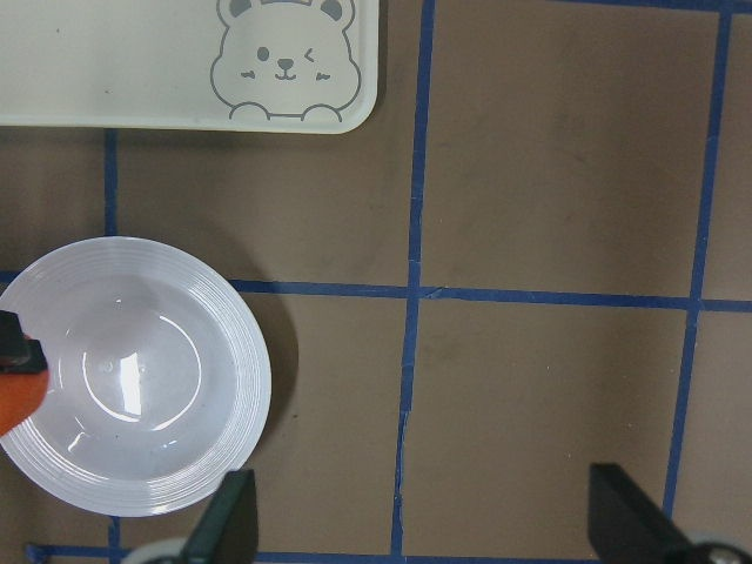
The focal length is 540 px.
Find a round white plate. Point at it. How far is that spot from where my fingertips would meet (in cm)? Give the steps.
Where the fingertips would meet: pixel (419, 482), depth ≈ 16.0 cm
Round white plate: pixel (155, 408), depth ≈ 45.3 cm
Forward = object depth − fingertip depth = 45.3 − 16.0 = 29.3 cm
Right of the fingertips ≈ -20.1 cm
Down from the fingertips ≈ 4.9 cm
Total distance = √(forward² + right² + down²) = √(29.3² + (-20.1)² + 4.9²) = 35.9 cm
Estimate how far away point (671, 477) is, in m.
0.480
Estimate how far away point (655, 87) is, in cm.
43.6
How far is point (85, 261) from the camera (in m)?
0.411
